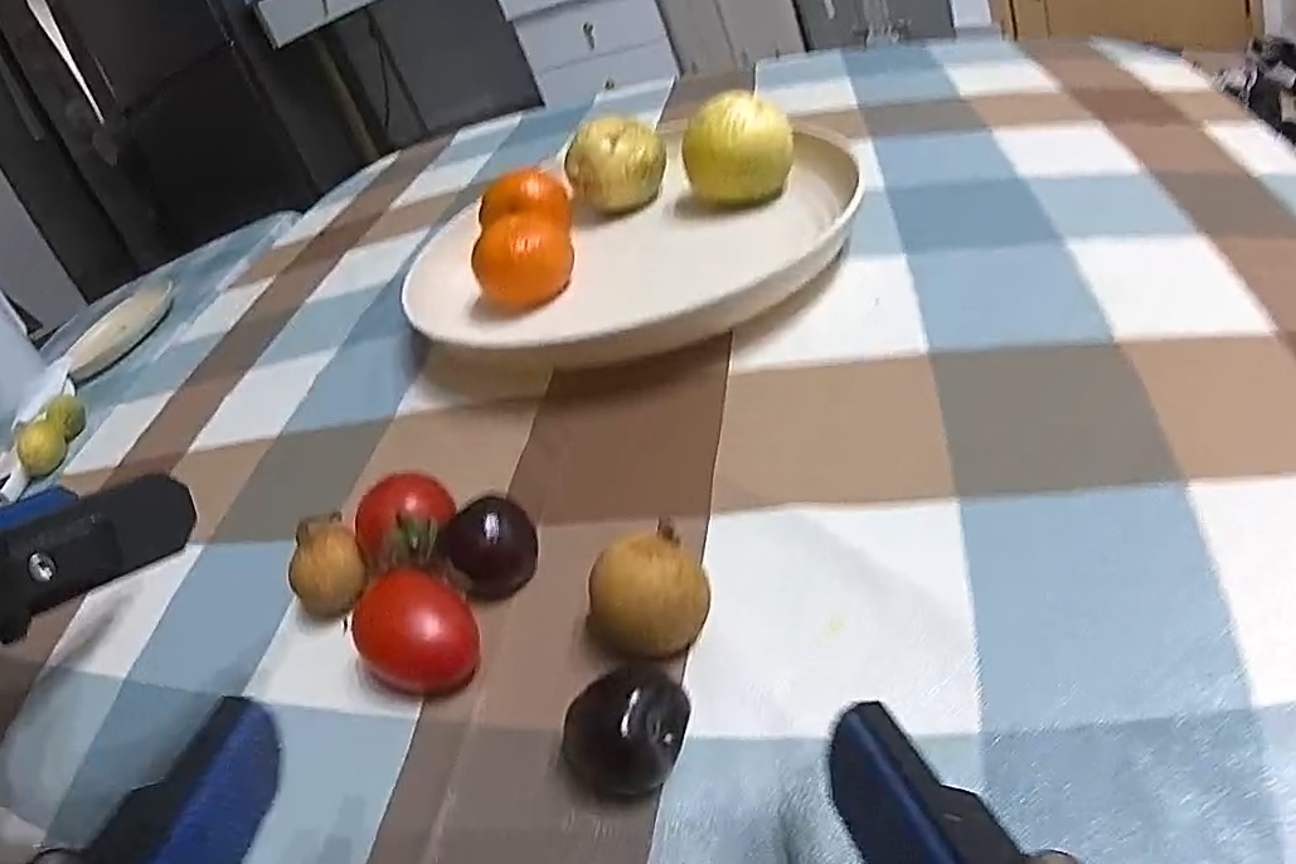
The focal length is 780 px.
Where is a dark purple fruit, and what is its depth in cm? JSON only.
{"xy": [625, 727], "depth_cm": 14.5}
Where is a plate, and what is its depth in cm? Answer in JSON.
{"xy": [127, 323], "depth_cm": 87.9}
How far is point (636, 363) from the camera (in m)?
0.264
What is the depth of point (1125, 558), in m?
0.143
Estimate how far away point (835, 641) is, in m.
0.162
